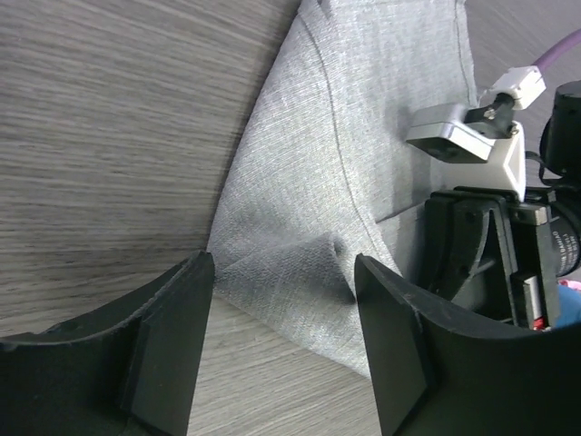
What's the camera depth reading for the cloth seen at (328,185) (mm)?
roughly 205 mm

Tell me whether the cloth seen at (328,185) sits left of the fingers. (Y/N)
N

